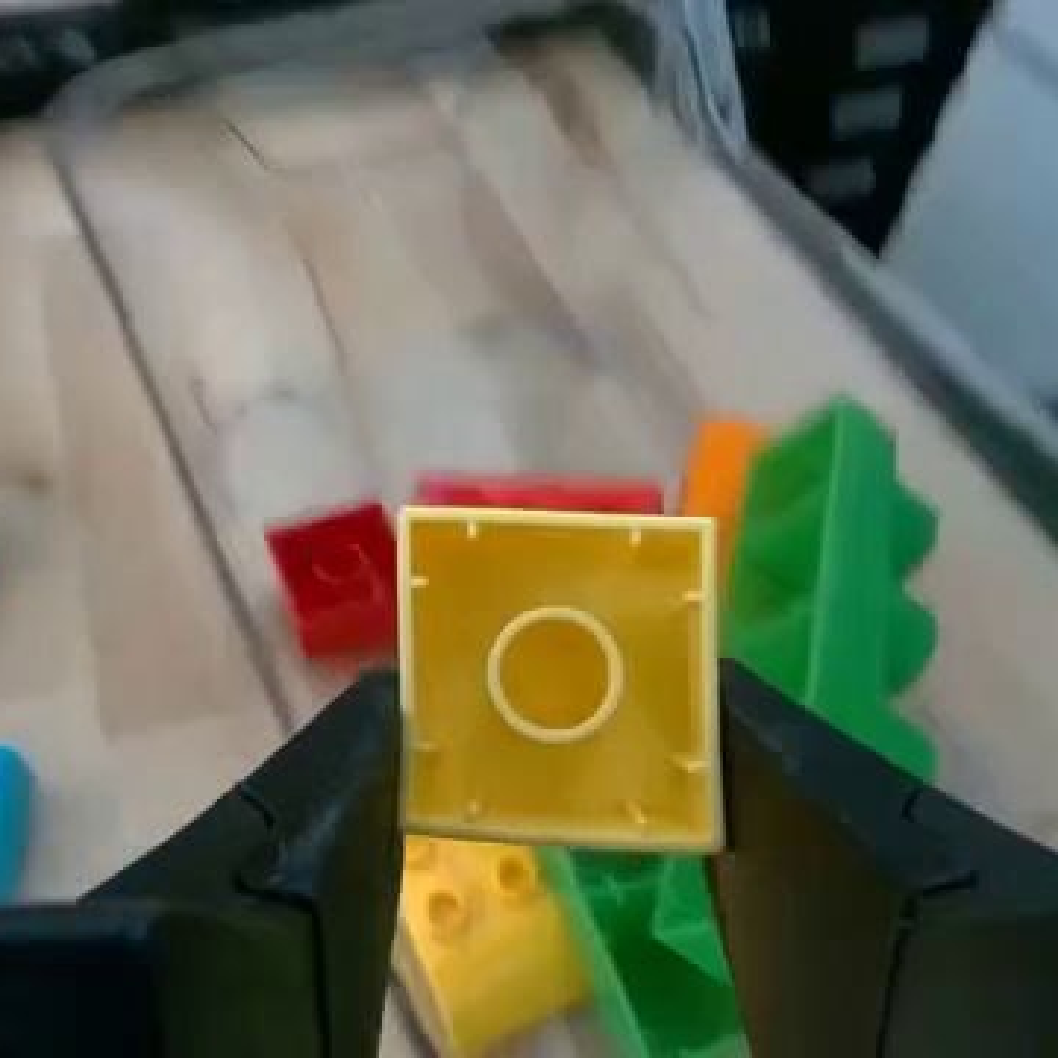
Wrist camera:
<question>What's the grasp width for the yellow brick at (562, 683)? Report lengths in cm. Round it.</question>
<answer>About 3cm across.</answer>
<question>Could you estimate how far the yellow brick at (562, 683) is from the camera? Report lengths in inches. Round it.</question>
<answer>That's 4in.</answer>
